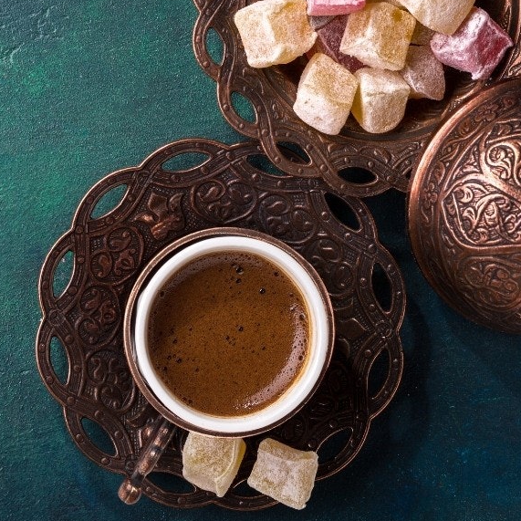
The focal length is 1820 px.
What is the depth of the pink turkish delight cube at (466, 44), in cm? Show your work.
Edges: (437, 33), (483, 79)
Actual size ≈ 2.1 cm
Size in pixels = √((483 − 437)² + (79 − 33)²) = 65 px
Depth = focal length × actual size / size in pixels = 1820 × 2.1 / 65 = 58.8 cm
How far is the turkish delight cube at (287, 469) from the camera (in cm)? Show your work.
Edges: (253, 464), (314, 484)
Actual size ≈ 2.1 cm
Size in pixels = √((314 − 253)² + (484 − 464)²) = 64 px
Depth = focal length × actual size / size in pixels = 1820 × 2.1 / 64 = 59.7 cm
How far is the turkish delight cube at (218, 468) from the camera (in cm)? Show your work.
Edges: (237, 438), (216, 496)
Actual size ≈ 2.0 cm
Size in pixels = √((237 − 216)² + (496 − 438)²) = 62 px
Depth = focal length × actual size / size in pixels = 1820 × 2.0 / 62 = 58.7 cm
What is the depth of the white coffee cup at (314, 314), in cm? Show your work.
Edges: (123, 332), (334, 332)
Actual size ≈ 6.7 cm
Size in pixels = 334 − 123 = 211 px
Depth = focal length × actual size / size in pixels = 1820 × 6.7 / 211 = 57.8 cm
